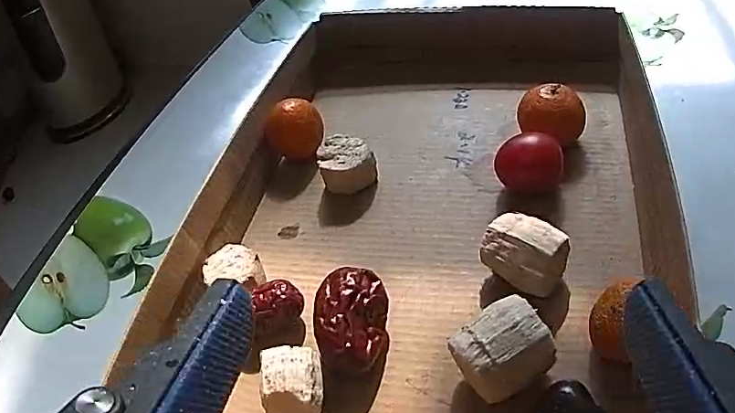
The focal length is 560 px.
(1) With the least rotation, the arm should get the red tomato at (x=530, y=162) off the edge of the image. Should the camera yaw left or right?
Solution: Left.
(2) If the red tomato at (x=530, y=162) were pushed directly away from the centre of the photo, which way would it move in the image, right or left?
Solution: Right.
